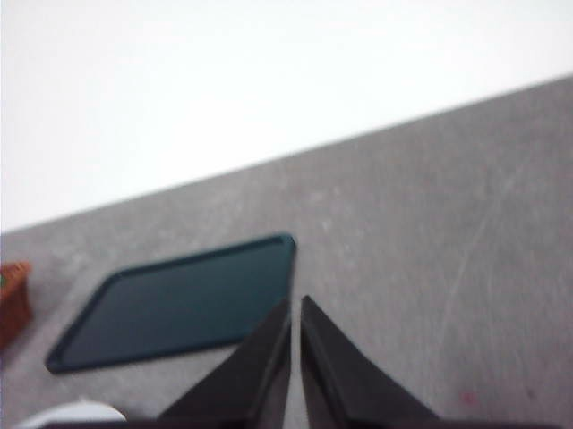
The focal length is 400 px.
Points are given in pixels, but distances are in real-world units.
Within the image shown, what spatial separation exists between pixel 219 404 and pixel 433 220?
40.2cm

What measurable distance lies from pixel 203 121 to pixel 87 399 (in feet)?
1.62

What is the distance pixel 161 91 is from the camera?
708mm

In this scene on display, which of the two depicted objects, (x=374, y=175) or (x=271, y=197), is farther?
(x=271, y=197)

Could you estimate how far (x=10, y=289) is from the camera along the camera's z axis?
47.3 cm

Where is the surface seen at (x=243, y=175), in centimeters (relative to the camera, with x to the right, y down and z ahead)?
(-8.9, -6.8, 72.3)

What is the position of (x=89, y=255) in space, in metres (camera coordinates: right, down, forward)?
(-0.321, 0.066, 0.637)

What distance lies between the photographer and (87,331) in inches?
17.90

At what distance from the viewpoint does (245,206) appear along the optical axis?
2.004 ft

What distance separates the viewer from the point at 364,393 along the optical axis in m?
0.07

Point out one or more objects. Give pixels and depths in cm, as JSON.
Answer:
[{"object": "dark tray", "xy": [180, 305], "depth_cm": 44.2}]

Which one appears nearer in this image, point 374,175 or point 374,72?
point 374,175

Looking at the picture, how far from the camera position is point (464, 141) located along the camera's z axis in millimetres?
568

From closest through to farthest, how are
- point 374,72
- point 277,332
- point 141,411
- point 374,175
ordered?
point 277,332 → point 141,411 → point 374,175 → point 374,72

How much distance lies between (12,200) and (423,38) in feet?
2.78

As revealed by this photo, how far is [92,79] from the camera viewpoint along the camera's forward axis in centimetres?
70.7

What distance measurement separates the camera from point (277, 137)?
73.3 centimetres

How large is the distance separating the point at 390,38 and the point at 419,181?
26.9cm
